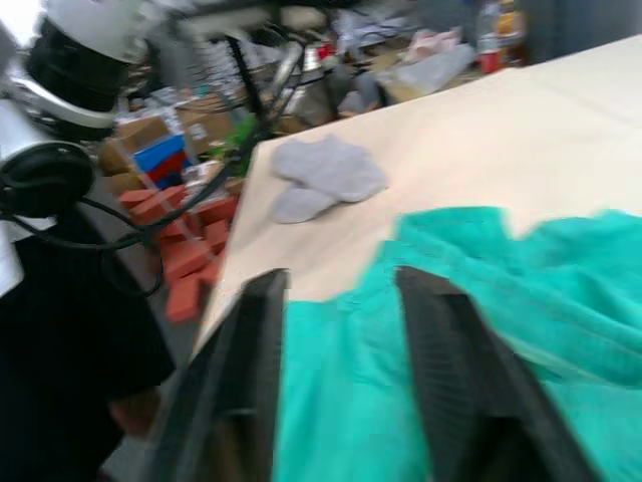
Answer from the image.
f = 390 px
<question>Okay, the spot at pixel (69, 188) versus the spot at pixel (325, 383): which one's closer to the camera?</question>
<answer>spot at pixel (325, 383)</answer>
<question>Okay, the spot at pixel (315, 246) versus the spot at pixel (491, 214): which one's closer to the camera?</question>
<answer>spot at pixel (491, 214)</answer>
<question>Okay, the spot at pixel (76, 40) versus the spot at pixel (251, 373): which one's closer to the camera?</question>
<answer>spot at pixel (251, 373)</answer>
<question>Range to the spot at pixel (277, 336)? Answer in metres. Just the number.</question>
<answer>0.076</answer>
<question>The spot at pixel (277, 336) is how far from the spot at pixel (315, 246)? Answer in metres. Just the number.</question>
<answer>0.270</answer>
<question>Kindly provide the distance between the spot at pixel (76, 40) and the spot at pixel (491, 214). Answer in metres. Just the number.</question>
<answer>0.288</answer>
